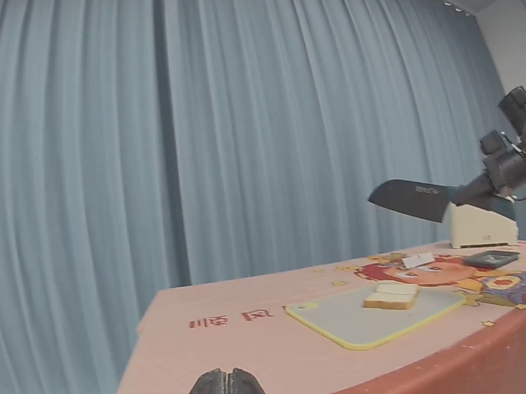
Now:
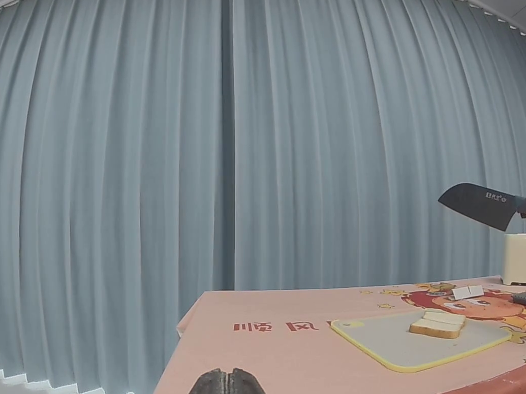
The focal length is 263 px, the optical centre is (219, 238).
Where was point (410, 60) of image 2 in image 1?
[346, 41]
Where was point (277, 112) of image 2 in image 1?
[216, 102]
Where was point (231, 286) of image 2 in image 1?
[188, 281]
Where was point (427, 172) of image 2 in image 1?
[368, 150]
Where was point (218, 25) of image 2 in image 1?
[151, 17]
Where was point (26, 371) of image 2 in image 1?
out of view
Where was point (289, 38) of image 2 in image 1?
[224, 26]
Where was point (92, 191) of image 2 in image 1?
[34, 200]
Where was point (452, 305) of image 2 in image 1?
[404, 275]
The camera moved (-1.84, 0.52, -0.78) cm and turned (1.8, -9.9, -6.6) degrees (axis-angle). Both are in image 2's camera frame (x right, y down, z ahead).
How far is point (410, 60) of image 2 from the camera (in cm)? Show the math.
Match in image 1: (346, 41)
Lens distortion: too large to triangulate
Estimated depth ≈ 114.0 cm
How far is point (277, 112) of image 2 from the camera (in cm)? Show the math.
Match in image 1: (216, 102)
Lens distortion: too large to triangulate
Estimated depth ≈ 117.9 cm
